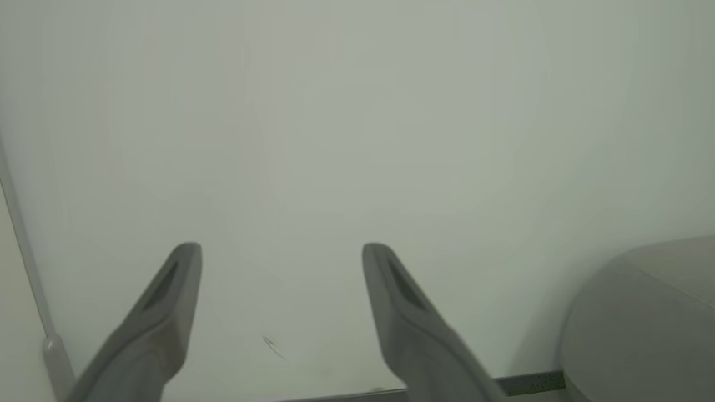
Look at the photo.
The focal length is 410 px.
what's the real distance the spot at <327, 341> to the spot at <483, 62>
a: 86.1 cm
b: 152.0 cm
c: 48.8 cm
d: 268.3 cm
c
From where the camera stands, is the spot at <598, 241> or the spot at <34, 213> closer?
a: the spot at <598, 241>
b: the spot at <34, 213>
b
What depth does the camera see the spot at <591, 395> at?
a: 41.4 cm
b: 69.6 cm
b
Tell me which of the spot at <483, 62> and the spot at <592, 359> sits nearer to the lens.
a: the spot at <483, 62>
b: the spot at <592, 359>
a
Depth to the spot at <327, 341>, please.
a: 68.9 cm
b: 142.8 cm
a
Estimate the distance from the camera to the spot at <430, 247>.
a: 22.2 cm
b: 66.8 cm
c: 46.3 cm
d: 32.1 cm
b
